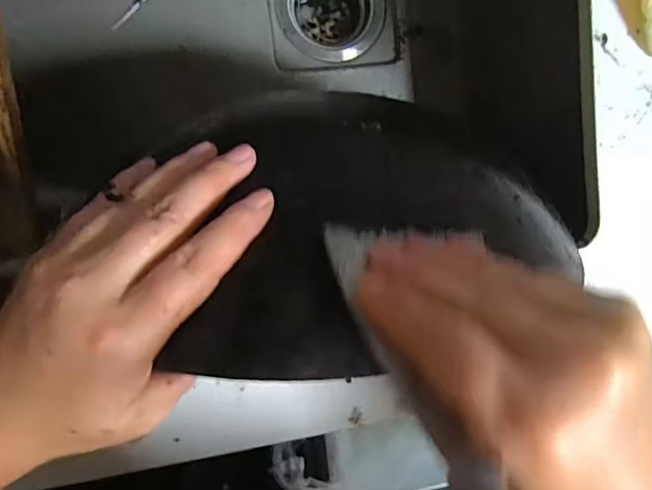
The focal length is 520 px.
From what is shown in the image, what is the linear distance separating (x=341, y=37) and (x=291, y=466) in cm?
43.8

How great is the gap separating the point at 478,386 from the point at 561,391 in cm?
2.2

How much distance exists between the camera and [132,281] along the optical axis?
8.18 inches

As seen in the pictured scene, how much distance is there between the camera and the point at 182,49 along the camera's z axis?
50.3cm

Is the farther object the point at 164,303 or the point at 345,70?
the point at 345,70

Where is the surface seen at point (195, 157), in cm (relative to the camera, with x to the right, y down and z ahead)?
(-6.0, -4.0, 24.7)

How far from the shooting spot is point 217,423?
0.324m

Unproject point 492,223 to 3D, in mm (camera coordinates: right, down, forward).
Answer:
(83, -11, 251)

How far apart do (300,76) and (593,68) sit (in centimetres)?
28.2

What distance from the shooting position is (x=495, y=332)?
0.154 m

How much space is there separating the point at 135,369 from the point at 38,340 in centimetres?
3.8

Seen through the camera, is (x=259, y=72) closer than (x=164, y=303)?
No

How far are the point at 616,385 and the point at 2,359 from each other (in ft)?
0.724

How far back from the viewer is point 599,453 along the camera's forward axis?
0.134 meters

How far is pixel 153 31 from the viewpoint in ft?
1.629

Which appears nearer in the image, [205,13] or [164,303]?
[164,303]

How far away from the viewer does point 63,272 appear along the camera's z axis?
0.679 ft

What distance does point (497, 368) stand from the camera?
142 mm

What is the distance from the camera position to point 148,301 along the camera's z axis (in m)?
0.204

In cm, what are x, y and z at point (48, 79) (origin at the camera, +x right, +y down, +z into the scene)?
(-24.0, -14.4, 47.4)

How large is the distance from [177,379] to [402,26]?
434 millimetres
